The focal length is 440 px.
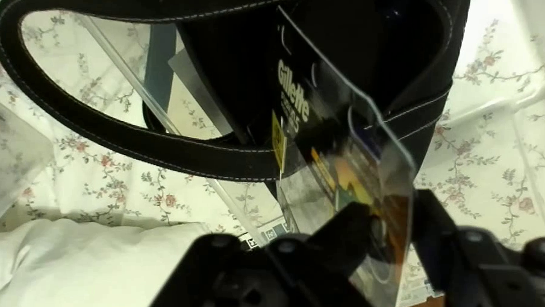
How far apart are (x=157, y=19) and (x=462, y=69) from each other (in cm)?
44.5

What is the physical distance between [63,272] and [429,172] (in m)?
0.612

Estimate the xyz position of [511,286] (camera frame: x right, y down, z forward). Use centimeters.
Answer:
(5.2, 2.9, 9.2)

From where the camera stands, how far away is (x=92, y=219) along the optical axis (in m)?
0.850

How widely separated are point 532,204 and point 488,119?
160mm

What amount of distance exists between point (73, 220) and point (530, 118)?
79.6 centimetres

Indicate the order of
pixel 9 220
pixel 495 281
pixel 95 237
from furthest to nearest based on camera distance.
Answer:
1. pixel 9 220
2. pixel 95 237
3. pixel 495 281

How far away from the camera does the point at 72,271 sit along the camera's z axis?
0.750 m

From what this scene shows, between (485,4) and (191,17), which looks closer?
(191,17)

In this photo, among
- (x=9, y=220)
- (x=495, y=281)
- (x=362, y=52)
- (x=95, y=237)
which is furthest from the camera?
(x=9, y=220)

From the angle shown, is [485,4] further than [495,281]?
Yes

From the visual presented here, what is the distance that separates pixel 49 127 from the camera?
0.783 m

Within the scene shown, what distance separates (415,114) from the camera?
0.478 meters

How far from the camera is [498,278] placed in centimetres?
9.5

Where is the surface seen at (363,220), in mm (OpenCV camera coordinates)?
(30, 22, 141)

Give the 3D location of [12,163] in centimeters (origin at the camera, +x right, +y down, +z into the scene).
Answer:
(-46.2, 1.9, 83.1)

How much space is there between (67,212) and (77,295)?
0.175 meters

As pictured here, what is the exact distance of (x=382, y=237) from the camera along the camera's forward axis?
15.8cm

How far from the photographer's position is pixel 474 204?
2.200 ft

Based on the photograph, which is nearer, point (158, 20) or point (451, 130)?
point (158, 20)

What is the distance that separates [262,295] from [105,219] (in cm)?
80.7

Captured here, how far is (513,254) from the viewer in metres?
0.114

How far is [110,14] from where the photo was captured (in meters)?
0.298
